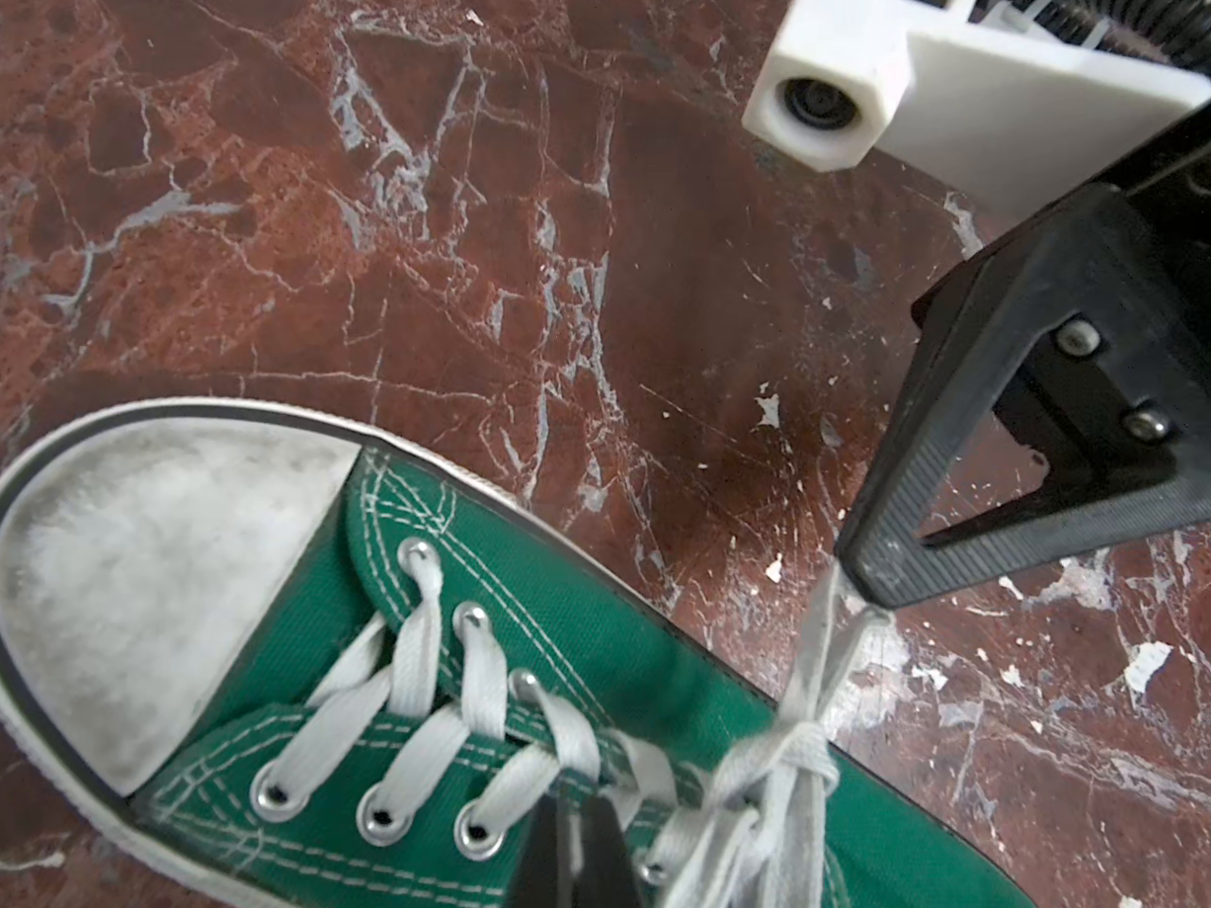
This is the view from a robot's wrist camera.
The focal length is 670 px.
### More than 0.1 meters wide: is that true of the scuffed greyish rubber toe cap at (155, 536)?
nope

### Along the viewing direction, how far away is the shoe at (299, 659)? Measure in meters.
0.123 meters

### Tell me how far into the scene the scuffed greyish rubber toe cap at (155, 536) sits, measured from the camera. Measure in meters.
0.120 meters

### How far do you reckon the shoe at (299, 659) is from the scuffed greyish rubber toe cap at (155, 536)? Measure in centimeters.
3.3 centimeters

